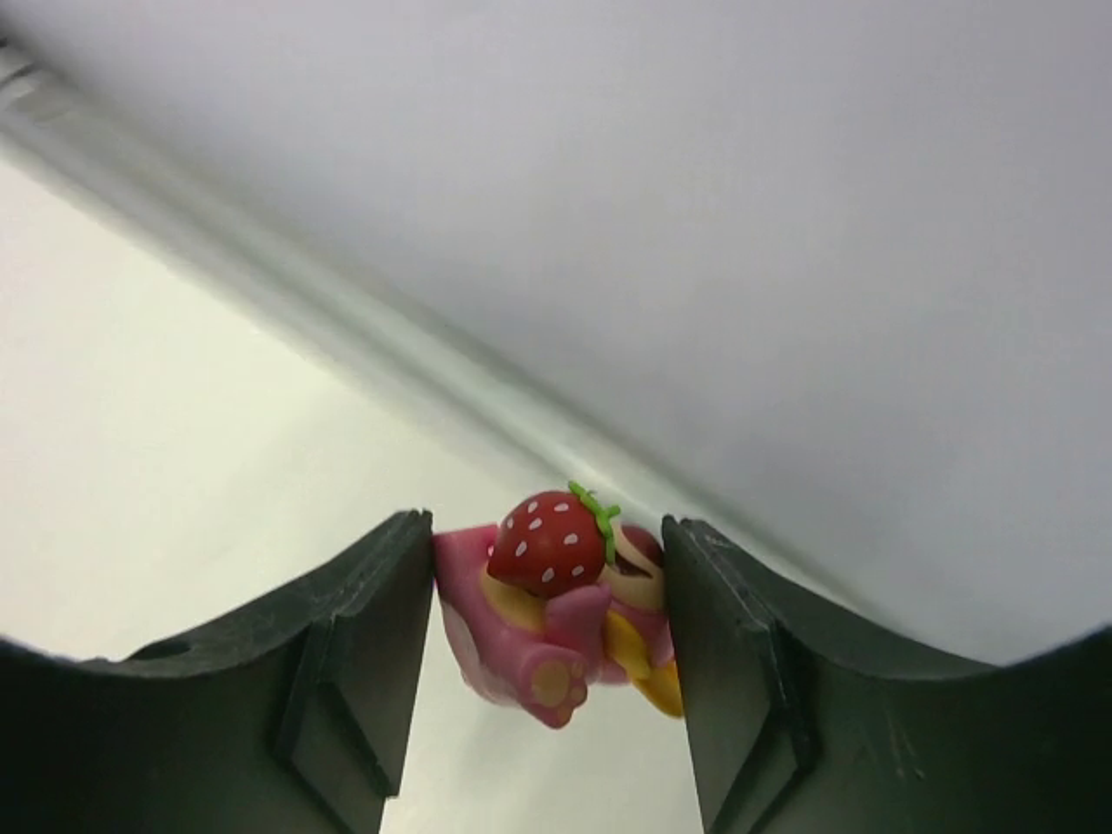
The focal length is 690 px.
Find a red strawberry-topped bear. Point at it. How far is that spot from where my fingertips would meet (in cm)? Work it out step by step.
Where the fingertips would meet: at (539, 501), depth: about 14.9 cm
Red strawberry-topped bear: at (553, 546), depth: about 12.2 cm
Ahead = object depth - fingertip depth = 12.2 - 14.9 = -2.7 cm
Right of the fingertips: about 0.3 cm
Down from the fingertips: about 0.5 cm
Total distance = sqrt(ahead^2 + right^2 + down^2) = sqrt((-2.7)^2 + 0.3^2 + 0.5^2) = 2.8 cm
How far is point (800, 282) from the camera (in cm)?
19.6
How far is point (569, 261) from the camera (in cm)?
25.6
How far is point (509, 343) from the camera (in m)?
0.33
